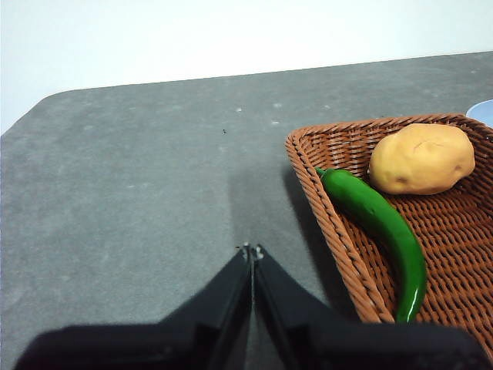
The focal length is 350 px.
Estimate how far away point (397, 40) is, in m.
0.70
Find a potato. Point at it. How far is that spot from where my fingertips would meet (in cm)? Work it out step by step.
Where the fingertips would meet: pixel (252, 256), depth ~ 13.3 cm
Potato: pixel (421, 158), depth ~ 29.2 cm
Ahead = object depth - fingertip depth = 29.2 - 13.3 = 15.9 cm
Right of the fingertips ~ 14.1 cm
Down from the fingertips ~ -4.9 cm
Distance = sqrt(ahead**2 + right**2 + down**2) = sqrt(15.9**2 + 14.1**2 + (-4.9)**2) = 21.8 cm
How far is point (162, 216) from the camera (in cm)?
34.1
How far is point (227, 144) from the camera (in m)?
0.46
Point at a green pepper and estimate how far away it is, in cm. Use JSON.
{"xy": [382, 223], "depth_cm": 26.2}
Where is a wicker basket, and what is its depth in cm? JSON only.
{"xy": [339, 232], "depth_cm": 22.5}
